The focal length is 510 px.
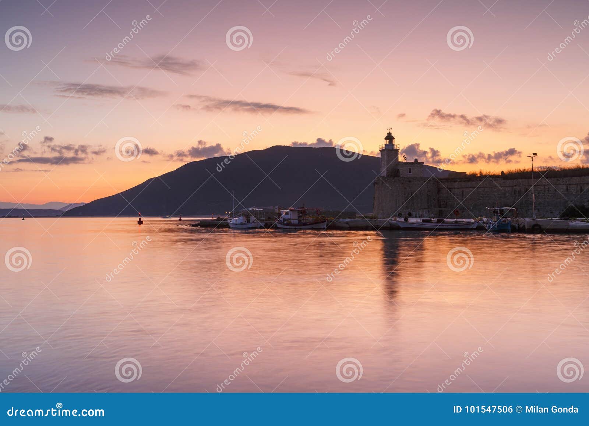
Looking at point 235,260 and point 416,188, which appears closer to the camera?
point 235,260

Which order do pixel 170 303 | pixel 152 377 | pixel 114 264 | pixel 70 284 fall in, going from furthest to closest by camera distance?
pixel 114 264, pixel 70 284, pixel 170 303, pixel 152 377

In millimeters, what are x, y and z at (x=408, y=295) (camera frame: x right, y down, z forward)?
(3002, 2183, 13461)

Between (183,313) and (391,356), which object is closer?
(391,356)

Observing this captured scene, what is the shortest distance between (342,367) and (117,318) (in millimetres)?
5995

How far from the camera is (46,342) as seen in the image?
9070 millimetres

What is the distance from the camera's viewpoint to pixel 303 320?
10469mm

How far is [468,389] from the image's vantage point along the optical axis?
639cm

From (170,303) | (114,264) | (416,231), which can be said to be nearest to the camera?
(170,303)

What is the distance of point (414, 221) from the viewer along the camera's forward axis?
58812 millimetres

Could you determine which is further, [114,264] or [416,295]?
[114,264]

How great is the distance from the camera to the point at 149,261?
82.6ft

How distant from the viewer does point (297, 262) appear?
2359 cm

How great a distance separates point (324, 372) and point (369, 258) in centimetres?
1822

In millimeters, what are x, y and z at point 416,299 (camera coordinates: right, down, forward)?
(3076, 2178, 12914)

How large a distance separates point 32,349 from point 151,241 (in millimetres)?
37481

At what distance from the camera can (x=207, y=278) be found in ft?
59.5

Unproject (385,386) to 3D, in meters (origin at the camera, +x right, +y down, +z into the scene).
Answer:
(1.15, 2.20, 6.46)

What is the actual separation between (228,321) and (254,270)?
10.1 meters

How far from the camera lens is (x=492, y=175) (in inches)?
2461

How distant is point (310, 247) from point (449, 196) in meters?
36.8

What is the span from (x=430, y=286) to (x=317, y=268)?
626cm

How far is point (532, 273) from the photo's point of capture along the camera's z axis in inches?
728
